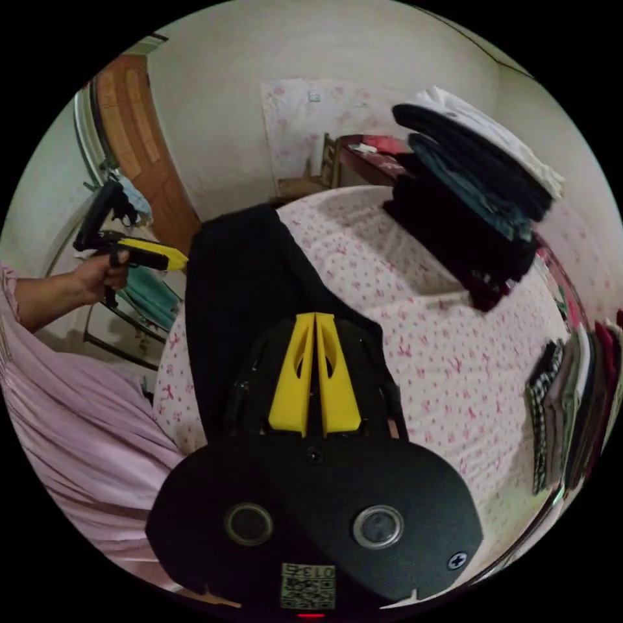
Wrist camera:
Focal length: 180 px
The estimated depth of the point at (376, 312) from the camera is 38.4 centimeters.
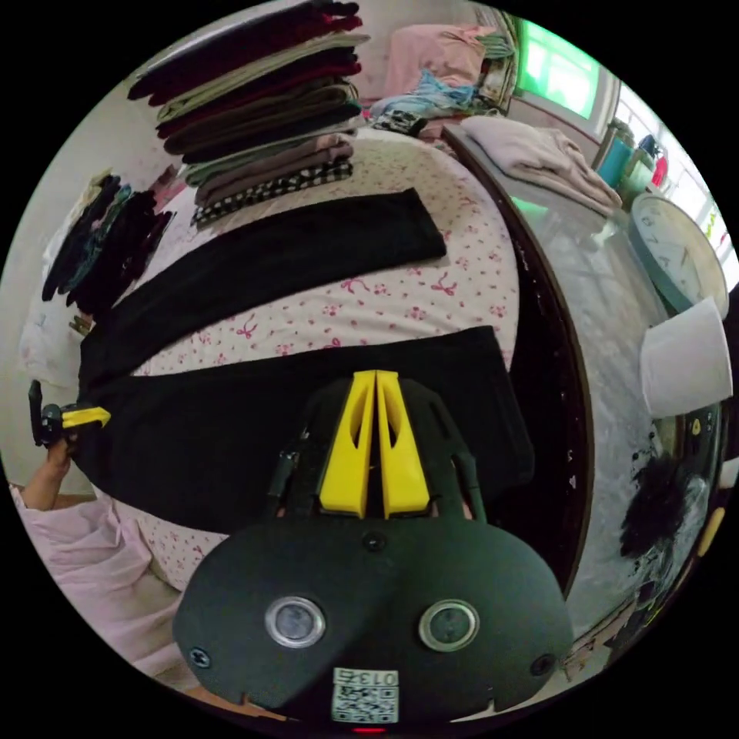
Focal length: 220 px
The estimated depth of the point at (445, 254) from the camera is 30.5 centimeters.
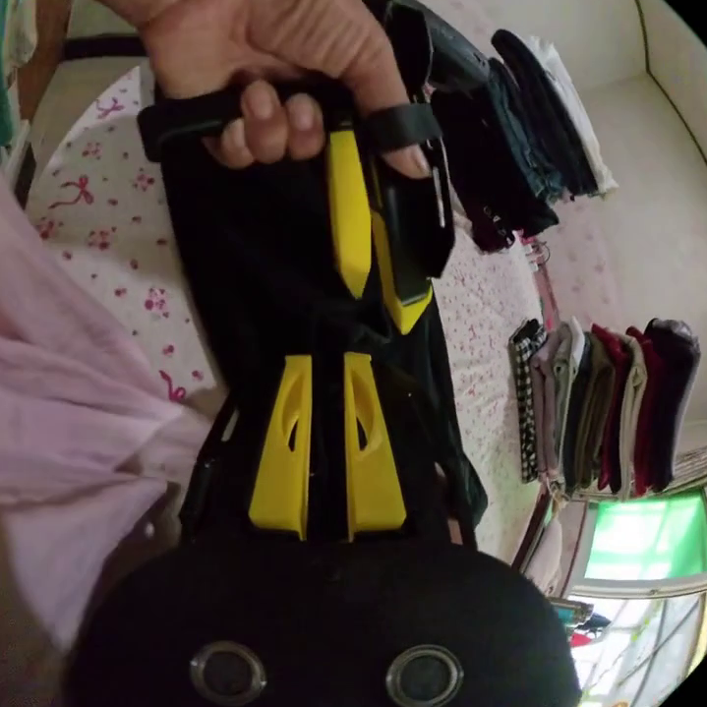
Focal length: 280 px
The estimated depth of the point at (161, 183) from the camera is 19.2 centimeters.
